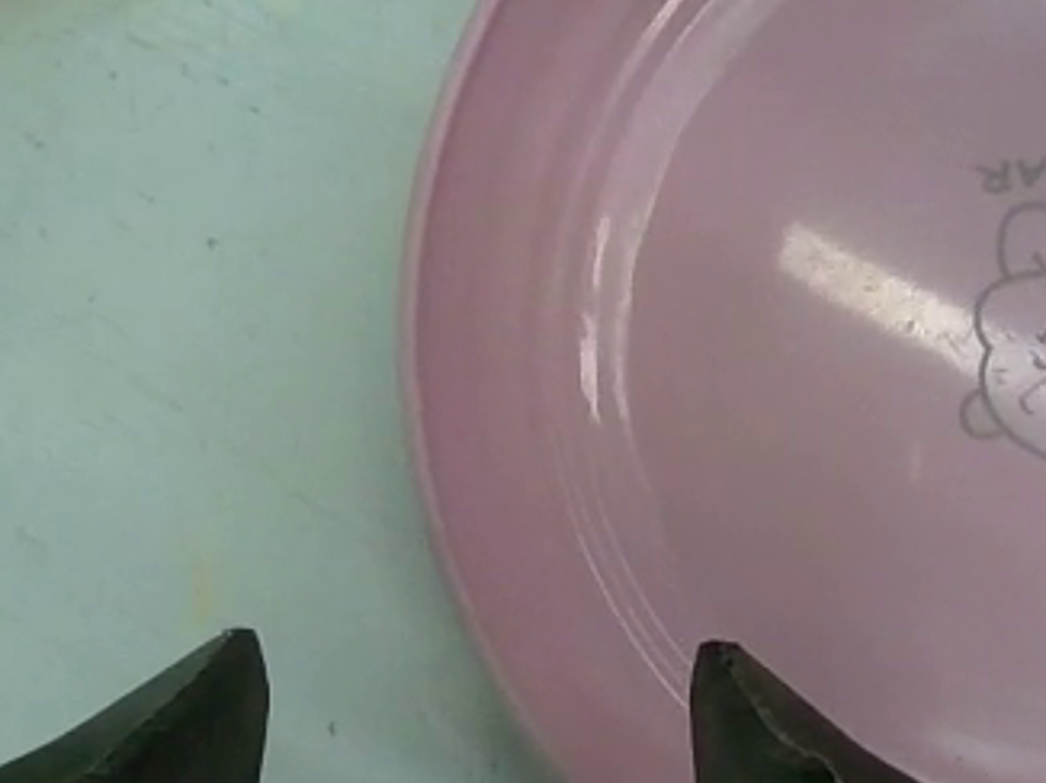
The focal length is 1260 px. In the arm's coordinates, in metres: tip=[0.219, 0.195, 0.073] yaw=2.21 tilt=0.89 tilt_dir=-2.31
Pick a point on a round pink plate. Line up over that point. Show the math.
Round pink plate: at (1041, 322)
Spot straight below the gripper: (553, 636)
Error right in the picture ≈ 0.072 m
Error up in the picture ≈ 0.048 m
Picture right, in the arm's axes = (cos(yaw), sin(yaw)) = (cos(2.21), sin(2.21)) = (-0.597, 0.803)
Picture up, in the arm's axes = (-sin(yaw), cos(yaw)) = (-0.803, -0.597)
Move = error right · picture right + error up · picture up = 0.072 · (-0.597, 0.803) + 0.048 · (-0.803, -0.597) = (-0.082, 0.029) m
New position = tip + move = (0.219, 0.195) + (-0.082, 0.029) = (0.137, 0.224) m
Distance to move = √((-0.082)² + 0.029²) = 0.087 m
Lined up already (within 0.02 m)? 0.087 ≥ 0.02, so no
